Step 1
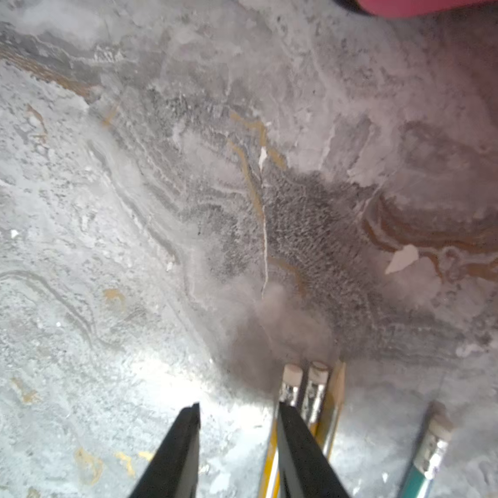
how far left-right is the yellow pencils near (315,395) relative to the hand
That's 2.8cm right.
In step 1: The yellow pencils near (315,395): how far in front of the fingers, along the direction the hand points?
About 1.7cm, forward only.
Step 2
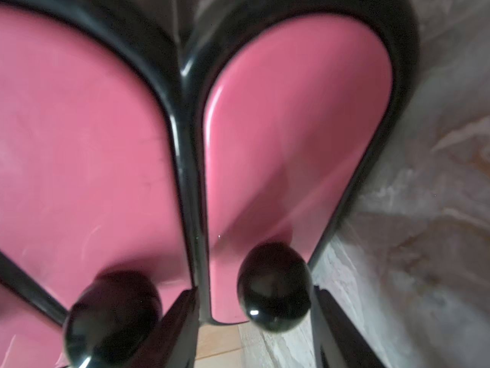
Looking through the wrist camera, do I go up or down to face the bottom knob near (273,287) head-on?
It's up.
